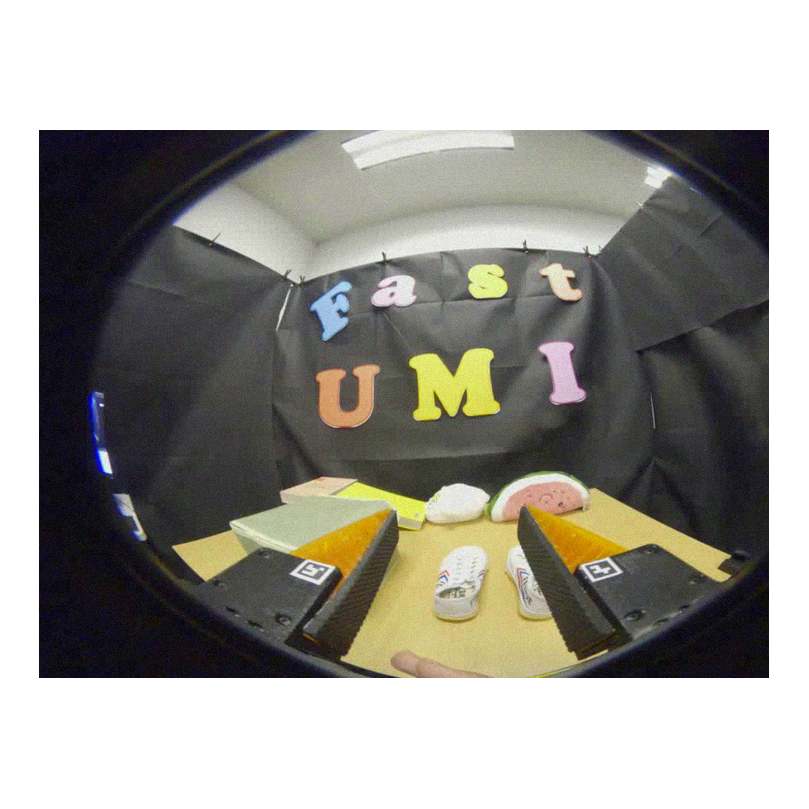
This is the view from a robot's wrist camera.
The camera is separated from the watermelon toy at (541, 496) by 53.7cm.
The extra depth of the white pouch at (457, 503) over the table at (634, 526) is 30.6cm.
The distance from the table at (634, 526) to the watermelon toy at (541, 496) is 28.9cm.
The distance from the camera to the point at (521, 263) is 96.3cm.
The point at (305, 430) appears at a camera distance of 104.8cm.
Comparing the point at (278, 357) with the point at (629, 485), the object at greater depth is the point at (278, 357).
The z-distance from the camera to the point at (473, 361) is 94.2cm.
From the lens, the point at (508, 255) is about 98.3cm away.
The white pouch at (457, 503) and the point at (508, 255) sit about 133.9cm from each other.
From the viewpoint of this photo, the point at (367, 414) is 100.2cm away.
